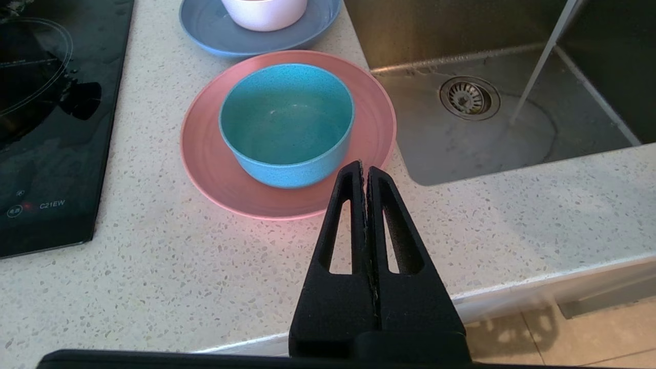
I'm about to grab the strainer drain seen at (468, 95). How wide is it? approximately 11.4 cm
